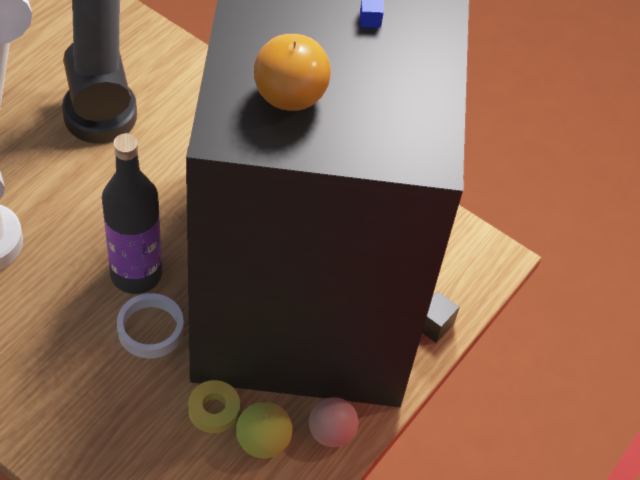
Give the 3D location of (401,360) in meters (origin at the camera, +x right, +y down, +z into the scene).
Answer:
(0.107, 0.158, 1.621)

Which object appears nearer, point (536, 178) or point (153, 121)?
point (153, 121)

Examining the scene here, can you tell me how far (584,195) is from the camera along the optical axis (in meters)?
3.125

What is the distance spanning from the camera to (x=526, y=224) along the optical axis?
10.034 feet

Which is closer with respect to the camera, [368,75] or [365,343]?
[368,75]

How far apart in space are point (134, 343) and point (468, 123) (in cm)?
169.8

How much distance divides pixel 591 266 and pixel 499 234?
1.157 m

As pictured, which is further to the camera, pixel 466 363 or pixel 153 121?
pixel 466 363

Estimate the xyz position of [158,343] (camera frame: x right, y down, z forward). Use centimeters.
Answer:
(-22.5, 14.4, 172.9)

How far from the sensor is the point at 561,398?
109.76 inches

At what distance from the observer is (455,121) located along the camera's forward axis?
1.370 meters

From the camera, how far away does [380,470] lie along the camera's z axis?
265.4 centimetres

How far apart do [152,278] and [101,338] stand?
113 millimetres

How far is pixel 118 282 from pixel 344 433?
1.327ft

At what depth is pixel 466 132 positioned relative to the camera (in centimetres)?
321.3

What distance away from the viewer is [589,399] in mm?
2792

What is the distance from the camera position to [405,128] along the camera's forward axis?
135.8 cm
